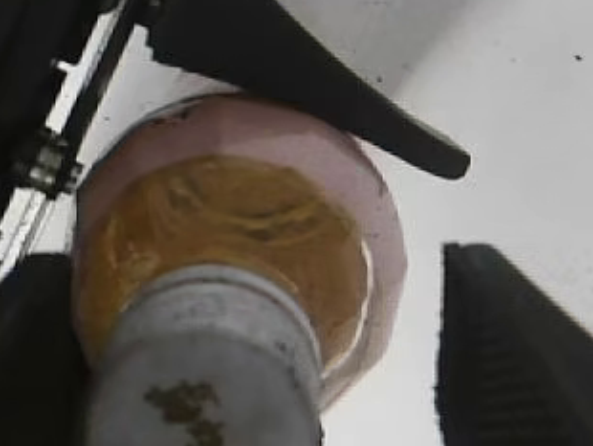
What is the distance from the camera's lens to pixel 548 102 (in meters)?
0.32

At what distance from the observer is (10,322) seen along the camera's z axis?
3.83 inches

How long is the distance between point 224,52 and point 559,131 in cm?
19.4

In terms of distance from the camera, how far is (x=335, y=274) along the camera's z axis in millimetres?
148

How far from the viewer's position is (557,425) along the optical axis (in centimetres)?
8.2

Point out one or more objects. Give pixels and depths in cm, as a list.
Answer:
- cap (201, 418): 11.6 cm

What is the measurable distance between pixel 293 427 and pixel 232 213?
0.129ft

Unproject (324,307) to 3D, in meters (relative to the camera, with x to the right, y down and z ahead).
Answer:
(0.004, 0.013, 0.146)

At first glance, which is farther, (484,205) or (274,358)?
(484,205)

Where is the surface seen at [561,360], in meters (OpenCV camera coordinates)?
(0.025, 0.013, 0.091)

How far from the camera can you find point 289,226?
146mm

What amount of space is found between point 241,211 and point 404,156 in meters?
0.04

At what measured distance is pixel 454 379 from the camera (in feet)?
0.38

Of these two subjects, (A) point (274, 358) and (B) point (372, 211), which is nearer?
(A) point (274, 358)

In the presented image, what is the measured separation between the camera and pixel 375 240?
158 mm

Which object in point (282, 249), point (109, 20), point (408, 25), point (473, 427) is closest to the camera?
point (473, 427)

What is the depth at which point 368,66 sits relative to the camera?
31.7 cm

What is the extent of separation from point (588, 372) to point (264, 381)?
1.60 inches
